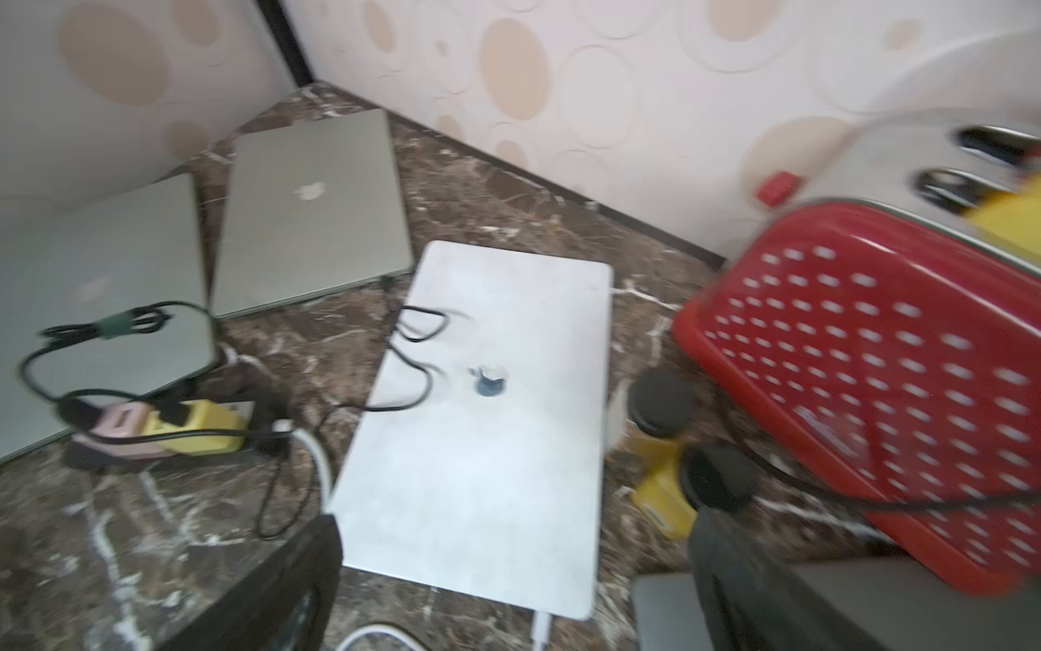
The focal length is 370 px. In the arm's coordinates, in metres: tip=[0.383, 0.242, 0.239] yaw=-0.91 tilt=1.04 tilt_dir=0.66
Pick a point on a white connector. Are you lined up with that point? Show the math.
White connector: pixel (541, 621)
Where the gripper would land if it went straight down: (517, 562)
Error right in the image ≈ 0.017 m
Error up in the image ≈ -0.033 m
Image right, in the arm's axes = (cos(yaw), sin(yaw)) = (cos(-0.91), sin(-0.91)) = (0.614, -0.790)
Image up, in the arm's axes = (-sin(yaw), cos(yaw)) = (0.790, 0.614)
Move = error right * image right + error up * image up = 0.017 * (0.614, -0.790) + (-0.033) * (0.790, 0.614) = (-0.016, -0.034) m
New position = tip + move = (0.383, 0.242) + (-0.016, -0.034) = (0.367, 0.208) m
Distance to move = sqrt((-0.016)^2 + (-0.034)^2) = 0.038 m
Lined up (within 0.02 m)? 0.038 >= 0.02, so no
